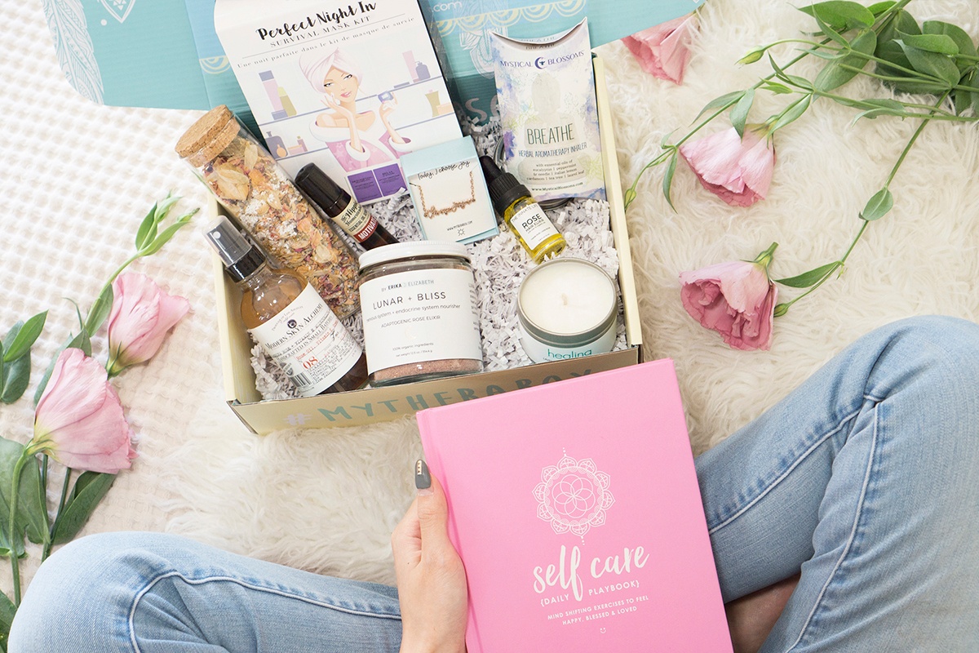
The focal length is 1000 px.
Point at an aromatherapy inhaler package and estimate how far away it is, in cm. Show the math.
Position in the image: (549, 114)
Edges: (538, 42), (564, 197)
Apparent size = √((564 - 538)² + (197 - 42)²) = 157 px
True size ≈ 10.1 cm
Distance from the camera = focal length · true size / apparent size = 1000 · 10.1 / 157 = 64.3 cm
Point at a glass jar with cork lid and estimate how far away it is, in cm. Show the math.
Position in the image: (269, 205)
Edges: (195, 122), (357, 308)
Apparent size = √((357 - 195)² + (308 - 122)²) = 247 px
True size ≈ 15.6 cm
Distance from the camera = focal length · true size / apparent size = 1000 · 15.6 / 247 = 63.2 cm
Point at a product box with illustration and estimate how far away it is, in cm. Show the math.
Position in the image: (435, 388)
Edges: (238, 414), (631, 270)
Apparent size = √((631 - 238)² + (414 - 270)²) = 419 px
True size ≈ 26.8 cm
Distance from the camera = focal length · true size / apparent size = 1000 · 26.8 / 419 = 64.0 cm
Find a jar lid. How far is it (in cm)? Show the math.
Position in the image: (412, 251)
Edges: (361, 256), (464, 246)
Apparent size = √((464 - 361)² + (256 - 246)²) = 103 px
True size ≈ 6.4 cm
Distance from the camera = focal length · true size / apparent size = 1000 · 6.4 / 103 = 62.1 cm
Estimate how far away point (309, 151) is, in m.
0.663
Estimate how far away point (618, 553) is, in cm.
56.1
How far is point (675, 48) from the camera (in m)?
0.712
